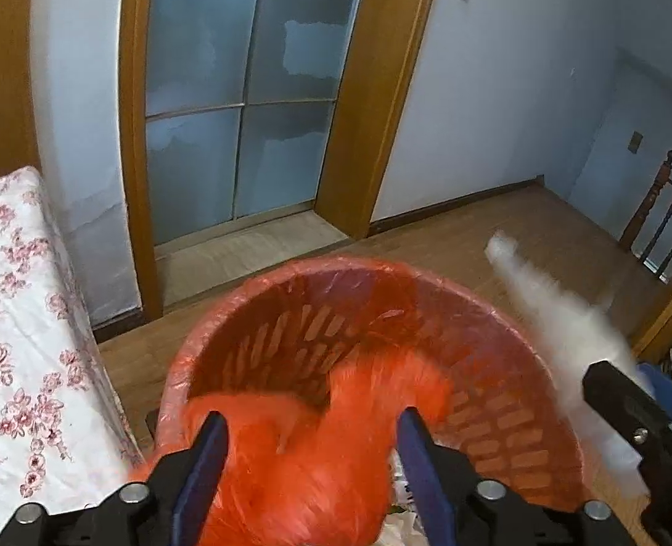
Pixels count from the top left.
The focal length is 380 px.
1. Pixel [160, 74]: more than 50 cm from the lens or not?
yes
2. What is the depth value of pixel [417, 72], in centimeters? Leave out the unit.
133.3
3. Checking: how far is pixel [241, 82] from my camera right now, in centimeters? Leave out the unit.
119.6
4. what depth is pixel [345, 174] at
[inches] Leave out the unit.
64.3
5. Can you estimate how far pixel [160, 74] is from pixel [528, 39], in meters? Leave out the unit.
1.979
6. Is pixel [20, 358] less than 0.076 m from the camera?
no
